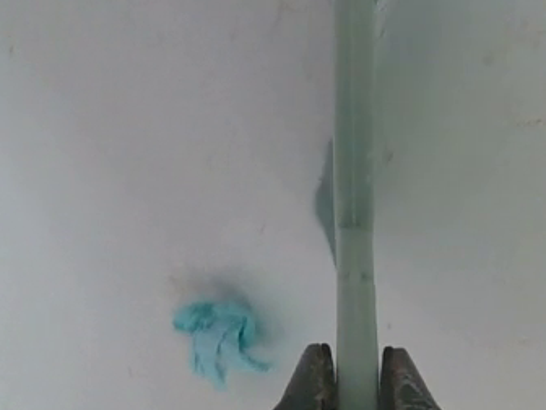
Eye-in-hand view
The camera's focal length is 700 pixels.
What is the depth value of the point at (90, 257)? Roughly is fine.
approx. 16 inches
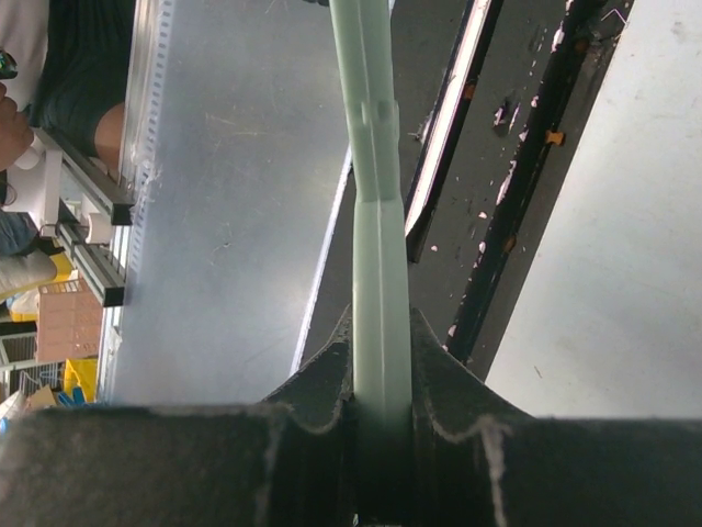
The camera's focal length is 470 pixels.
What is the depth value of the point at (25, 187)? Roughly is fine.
approx. 32 inches
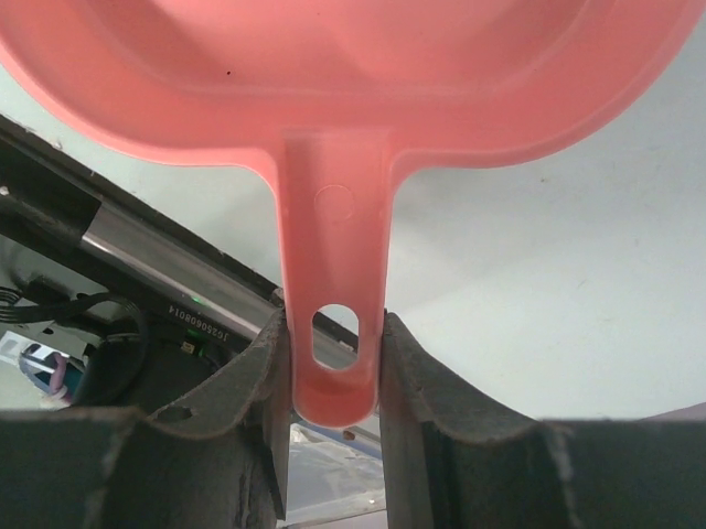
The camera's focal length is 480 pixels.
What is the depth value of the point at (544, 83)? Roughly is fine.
approx. 5 inches
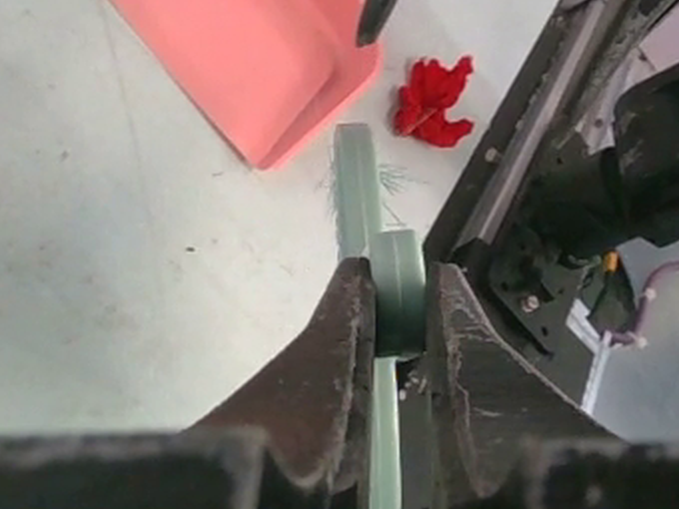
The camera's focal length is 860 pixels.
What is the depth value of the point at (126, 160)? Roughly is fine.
approx. 16 inches
